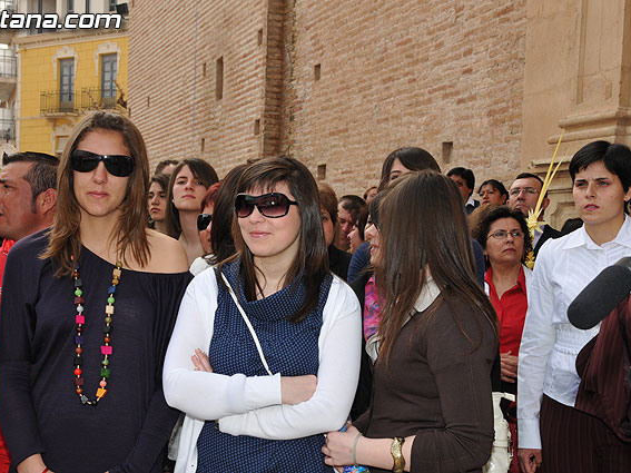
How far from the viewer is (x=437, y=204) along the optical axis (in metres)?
2.28

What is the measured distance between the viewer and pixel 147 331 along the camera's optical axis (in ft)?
7.81

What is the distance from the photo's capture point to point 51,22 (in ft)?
94.4

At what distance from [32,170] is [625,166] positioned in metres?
2.76

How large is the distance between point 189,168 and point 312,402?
2802mm

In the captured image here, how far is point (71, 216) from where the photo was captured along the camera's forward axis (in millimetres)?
2456

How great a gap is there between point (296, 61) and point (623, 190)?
10709 millimetres

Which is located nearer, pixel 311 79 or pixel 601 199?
pixel 601 199

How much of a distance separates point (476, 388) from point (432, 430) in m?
0.19

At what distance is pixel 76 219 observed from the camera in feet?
8.08

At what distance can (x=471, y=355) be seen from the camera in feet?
6.92

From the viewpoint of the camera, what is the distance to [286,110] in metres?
13.7

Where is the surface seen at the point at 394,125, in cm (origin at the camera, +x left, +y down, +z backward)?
(-116, -163, -1034)

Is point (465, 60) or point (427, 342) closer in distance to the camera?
point (427, 342)

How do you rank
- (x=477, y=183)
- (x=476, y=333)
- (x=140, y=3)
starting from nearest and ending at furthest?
(x=476, y=333) → (x=477, y=183) → (x=140, y=3)

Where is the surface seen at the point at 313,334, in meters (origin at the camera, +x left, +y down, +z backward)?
(0.01, 0.31, -2.26)

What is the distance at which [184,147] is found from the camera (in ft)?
57.9

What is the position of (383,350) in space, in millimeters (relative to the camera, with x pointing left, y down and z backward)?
(-218, 365, -2269)

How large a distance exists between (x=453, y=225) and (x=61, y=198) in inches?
53.2

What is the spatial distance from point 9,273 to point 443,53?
7.87m

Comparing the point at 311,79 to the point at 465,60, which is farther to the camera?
the point at 311,79

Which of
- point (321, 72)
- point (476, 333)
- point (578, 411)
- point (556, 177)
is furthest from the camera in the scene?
point (321, 72)

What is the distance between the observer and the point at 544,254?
11.4 ft
